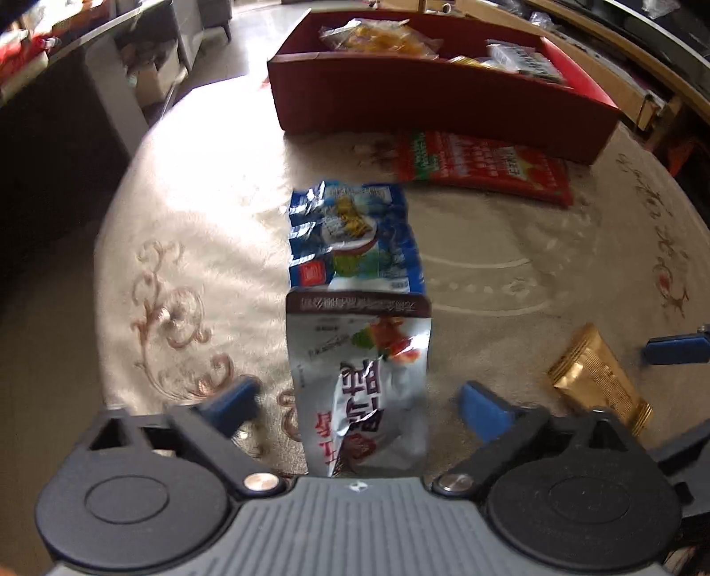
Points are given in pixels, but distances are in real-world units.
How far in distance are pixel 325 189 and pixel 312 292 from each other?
0.08 m

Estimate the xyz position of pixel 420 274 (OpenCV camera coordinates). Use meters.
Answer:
(0.031, -0.017, 0.161)

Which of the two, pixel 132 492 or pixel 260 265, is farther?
pixel 260 265

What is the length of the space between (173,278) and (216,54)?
1478 mm

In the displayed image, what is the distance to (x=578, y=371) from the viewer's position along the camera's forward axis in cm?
14.5

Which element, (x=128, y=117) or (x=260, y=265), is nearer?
(x=260, y=265)

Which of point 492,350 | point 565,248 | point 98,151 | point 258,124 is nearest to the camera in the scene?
point 492,350

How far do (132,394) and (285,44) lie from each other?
266 millimetres

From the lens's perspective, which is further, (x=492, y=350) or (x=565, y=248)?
(x=565, y=248)

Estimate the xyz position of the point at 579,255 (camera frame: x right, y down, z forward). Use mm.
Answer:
(150, -35, 185)

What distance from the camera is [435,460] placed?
5.27 inches

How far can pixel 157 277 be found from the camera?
6.94 inches

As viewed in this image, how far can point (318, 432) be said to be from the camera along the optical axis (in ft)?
0.41

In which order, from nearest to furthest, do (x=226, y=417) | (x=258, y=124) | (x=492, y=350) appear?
1. (x=226, y=417)
2. (x=492, y=350)
3. (x=258, y=124)

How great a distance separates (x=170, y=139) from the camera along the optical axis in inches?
9.51

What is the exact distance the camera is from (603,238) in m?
0.19

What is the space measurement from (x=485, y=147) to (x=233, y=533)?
10.26 inches

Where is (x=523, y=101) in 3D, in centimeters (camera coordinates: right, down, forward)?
(12.2, -15.2, 18.5)

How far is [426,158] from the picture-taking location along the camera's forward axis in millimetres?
206

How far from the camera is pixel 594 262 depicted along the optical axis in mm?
183

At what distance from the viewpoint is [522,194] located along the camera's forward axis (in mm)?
202

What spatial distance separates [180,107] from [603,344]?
42.5 centimetres
